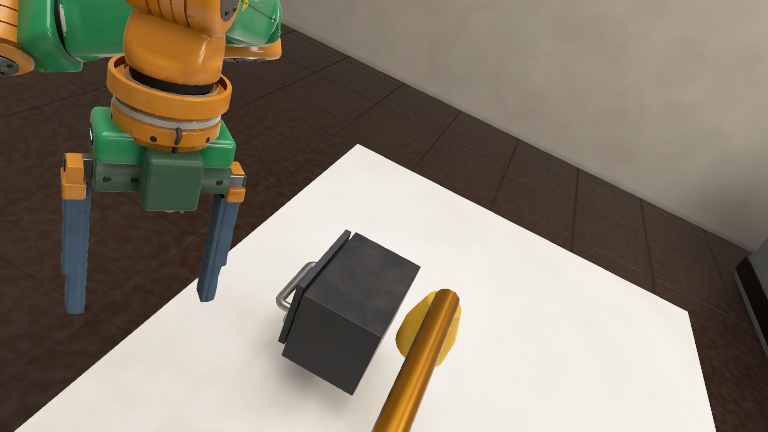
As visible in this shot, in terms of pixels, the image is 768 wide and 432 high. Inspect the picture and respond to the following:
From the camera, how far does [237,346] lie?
3.013 ft

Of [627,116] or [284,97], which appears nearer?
[284,97]

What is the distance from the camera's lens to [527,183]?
3861 mm

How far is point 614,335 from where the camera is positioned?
4.362 feet

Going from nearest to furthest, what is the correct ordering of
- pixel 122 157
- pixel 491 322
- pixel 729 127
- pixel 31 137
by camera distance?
1. pixel 122 157
2. pixel 491 322
3. pixel 31 137
4. pixel 729 127

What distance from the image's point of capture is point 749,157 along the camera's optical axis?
4.01m

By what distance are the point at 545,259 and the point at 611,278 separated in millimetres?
218

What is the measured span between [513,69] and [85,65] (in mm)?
3051

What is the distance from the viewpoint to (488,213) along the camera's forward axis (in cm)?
161.1

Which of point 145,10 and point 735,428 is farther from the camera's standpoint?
point 735,428

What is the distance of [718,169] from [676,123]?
1.618 feet

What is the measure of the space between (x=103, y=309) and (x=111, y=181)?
172.0 cm

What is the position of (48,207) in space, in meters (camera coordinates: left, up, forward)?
(1.318, 0.033, 2.094)

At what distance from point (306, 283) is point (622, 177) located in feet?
13.73

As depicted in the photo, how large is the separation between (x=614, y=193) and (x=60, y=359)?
155.45 inches

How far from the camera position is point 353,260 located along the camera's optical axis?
0.87 m

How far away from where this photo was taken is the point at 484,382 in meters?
1.05

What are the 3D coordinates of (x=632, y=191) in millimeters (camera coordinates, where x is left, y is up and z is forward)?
(-2058, 203, 4416)

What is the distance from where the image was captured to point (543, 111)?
438.0 cm

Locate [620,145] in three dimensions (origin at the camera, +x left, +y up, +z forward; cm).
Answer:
(-190.3, 56.7, 429.0)

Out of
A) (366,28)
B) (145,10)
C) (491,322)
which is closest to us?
(145,10)

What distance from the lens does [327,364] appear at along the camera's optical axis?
2.687 feet

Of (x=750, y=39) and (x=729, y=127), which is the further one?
(x=729, y=127)
